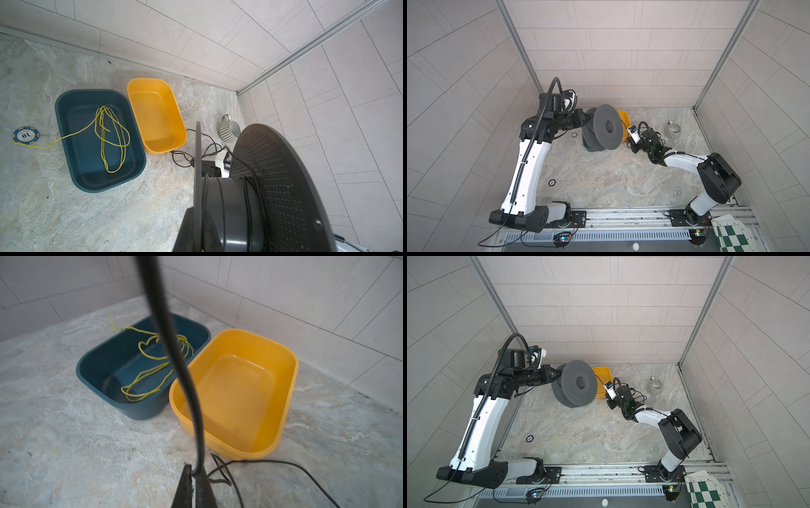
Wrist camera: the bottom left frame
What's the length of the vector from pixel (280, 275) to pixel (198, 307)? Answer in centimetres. roughly 28.6 cm
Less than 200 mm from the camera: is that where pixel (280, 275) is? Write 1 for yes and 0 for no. 0
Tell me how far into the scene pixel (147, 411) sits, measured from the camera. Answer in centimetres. roughly 22.5 cm
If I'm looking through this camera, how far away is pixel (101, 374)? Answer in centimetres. roughly 28.1 cm
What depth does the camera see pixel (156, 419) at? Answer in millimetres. roughly 257 mm
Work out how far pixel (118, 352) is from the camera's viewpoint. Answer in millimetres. roughly 301 mm
